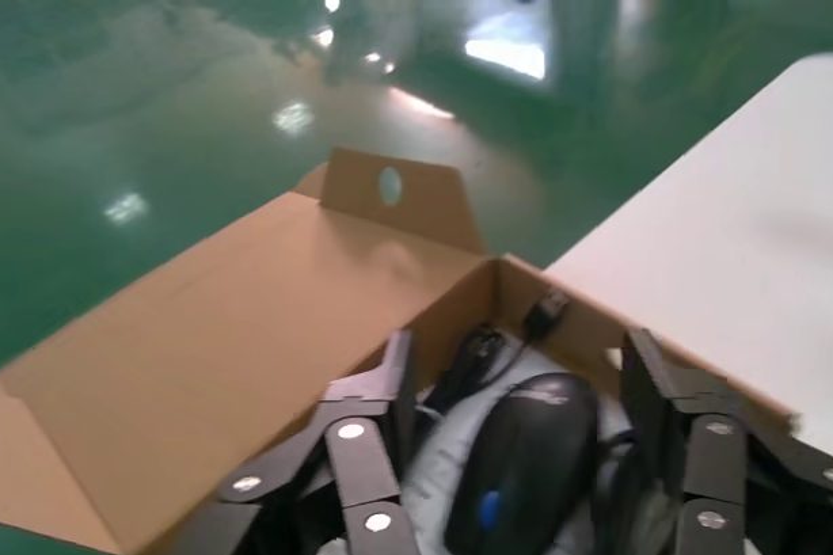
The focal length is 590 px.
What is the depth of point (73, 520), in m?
0.246
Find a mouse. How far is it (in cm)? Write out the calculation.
Pixel: (518, 468)
Opposite edges: (471, 448), (582, 496)
Apparent span = sqrt((582 - 471)^2 + (496 - 448)^2) = 121 px
Real span ≈ 5.6 cm
Depth = focal length * real span / apparent span = 590 * 5.6 / 121 = 27.3 cm
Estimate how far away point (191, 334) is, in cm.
33.4
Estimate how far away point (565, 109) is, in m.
0.562
